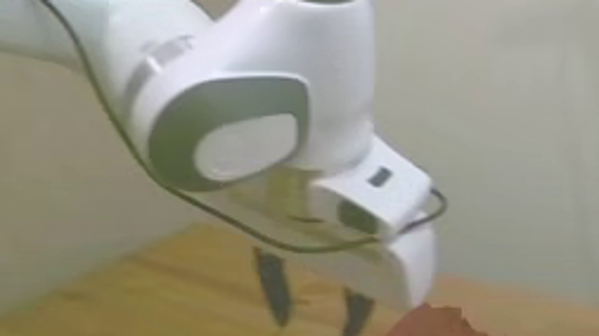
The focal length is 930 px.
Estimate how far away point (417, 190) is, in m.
0.68
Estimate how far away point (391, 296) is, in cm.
70.8
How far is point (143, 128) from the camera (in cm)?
58.3
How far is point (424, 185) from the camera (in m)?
0.68
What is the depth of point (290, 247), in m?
0.75
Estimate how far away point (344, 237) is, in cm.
70.8
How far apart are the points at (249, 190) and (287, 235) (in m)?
0.05
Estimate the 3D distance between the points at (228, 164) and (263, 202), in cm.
15.4
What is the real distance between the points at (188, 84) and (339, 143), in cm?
12.8
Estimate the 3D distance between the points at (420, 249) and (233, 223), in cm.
17.2
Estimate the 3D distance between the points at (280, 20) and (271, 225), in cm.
21.7
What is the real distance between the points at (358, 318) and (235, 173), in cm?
22.5
